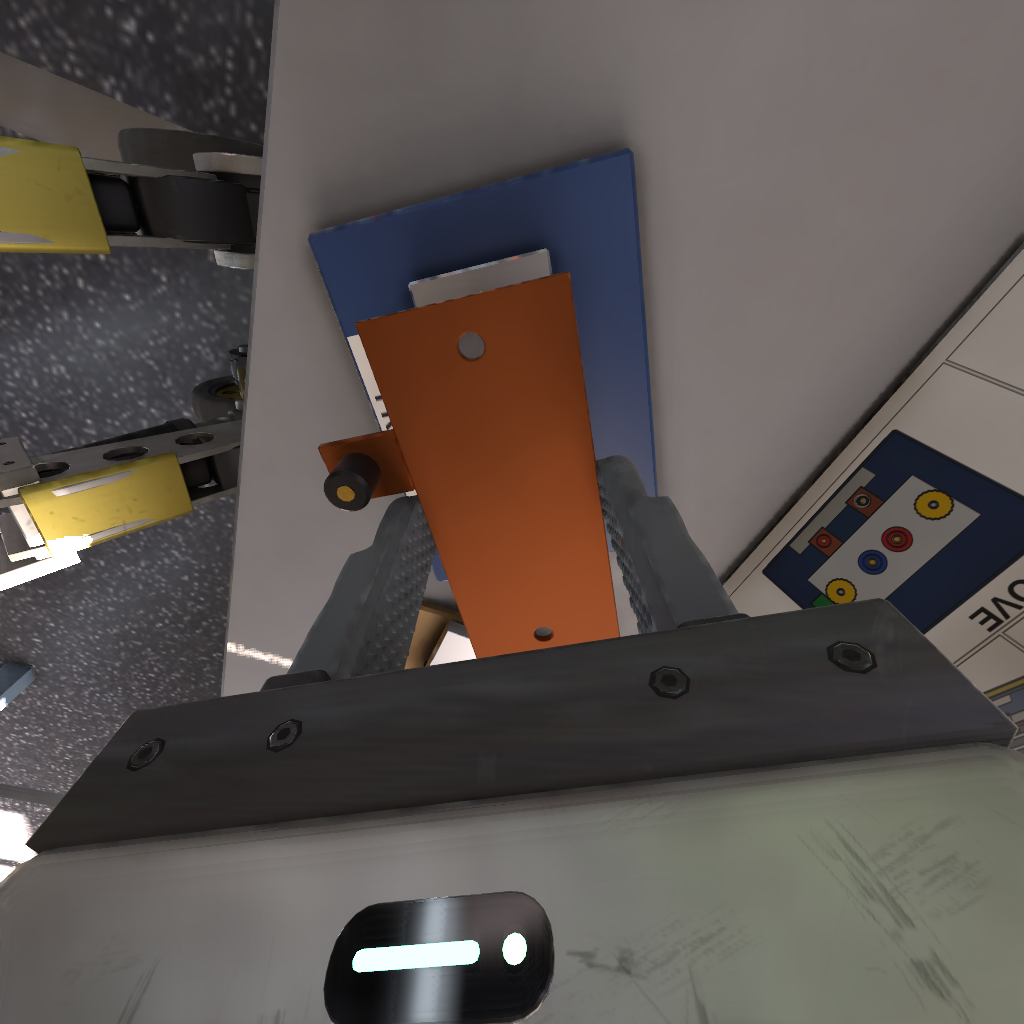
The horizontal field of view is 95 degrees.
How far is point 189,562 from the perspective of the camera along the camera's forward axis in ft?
3.985

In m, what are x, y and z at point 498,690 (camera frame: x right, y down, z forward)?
(-0.002, 0.023, 0.061)

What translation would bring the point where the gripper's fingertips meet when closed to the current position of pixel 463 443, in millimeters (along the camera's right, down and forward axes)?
(-14, -17, -15)

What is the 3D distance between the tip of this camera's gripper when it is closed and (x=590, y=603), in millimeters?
48

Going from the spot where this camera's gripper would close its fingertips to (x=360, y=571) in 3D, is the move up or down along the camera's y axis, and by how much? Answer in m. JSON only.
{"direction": "down", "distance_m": 0.018}

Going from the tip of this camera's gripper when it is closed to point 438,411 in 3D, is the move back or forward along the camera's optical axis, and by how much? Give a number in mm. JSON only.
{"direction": "back", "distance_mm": 20}

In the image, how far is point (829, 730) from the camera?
0.048 metres

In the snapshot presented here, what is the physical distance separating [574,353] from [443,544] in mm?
73

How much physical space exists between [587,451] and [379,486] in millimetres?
64

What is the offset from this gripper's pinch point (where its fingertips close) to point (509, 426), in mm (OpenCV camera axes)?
(-1, -22, -18)

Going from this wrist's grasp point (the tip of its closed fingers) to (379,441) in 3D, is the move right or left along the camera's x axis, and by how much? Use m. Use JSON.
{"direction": "left", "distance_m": 0.039}

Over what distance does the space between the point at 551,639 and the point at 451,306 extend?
12.0cm

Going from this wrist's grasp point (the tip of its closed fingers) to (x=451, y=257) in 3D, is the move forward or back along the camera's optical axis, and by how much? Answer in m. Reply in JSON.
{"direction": "forward", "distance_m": 0.037}

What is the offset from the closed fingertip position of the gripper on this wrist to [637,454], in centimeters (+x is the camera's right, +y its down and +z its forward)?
(6.2, -2.6, 8.0)

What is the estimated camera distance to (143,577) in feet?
4.068

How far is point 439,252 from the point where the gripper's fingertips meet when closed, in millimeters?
111

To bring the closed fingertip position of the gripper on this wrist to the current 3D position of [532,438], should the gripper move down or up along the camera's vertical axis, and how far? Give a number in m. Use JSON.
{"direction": "up", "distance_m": 0.019}

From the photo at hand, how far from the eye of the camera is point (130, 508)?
0.444 meters

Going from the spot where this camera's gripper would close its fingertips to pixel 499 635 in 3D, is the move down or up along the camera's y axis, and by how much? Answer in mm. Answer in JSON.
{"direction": "down", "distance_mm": 49}

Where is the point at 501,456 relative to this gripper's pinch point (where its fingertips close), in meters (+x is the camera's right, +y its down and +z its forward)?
(-0.003, -0.014, -0.013)
